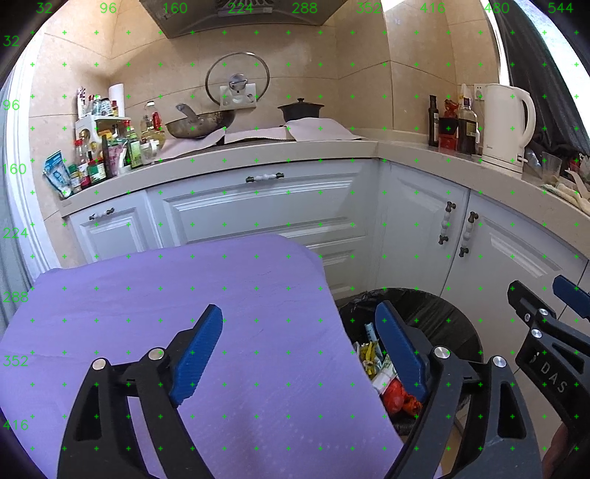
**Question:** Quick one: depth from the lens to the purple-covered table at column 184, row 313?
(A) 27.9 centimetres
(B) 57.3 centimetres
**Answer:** (A) 27.9 centimetres

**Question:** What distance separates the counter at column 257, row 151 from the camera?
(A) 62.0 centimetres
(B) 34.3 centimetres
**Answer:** (A) 62.0 centimetres

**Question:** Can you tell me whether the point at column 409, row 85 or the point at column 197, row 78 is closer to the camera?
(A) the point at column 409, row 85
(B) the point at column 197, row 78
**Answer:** (A) the point at column 409, row 85

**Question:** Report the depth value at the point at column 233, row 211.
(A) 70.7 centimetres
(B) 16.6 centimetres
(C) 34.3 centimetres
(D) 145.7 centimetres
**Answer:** (A) 70.7 centimetres

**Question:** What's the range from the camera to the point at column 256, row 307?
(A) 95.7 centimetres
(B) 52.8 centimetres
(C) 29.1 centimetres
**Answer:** (C) 29.1 centimetres

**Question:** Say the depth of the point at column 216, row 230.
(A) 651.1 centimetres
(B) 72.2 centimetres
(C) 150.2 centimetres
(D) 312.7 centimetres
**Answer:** (B) 72.2 centimetres

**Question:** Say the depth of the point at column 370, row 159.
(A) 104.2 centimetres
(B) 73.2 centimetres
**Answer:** (B) 73.2 centimetres

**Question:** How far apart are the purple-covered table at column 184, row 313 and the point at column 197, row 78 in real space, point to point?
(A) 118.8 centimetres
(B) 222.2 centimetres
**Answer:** (A) 118.8 centimetres

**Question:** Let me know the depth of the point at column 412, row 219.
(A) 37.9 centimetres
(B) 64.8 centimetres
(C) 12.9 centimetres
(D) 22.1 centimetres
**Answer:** (B) 64.8 centimetres

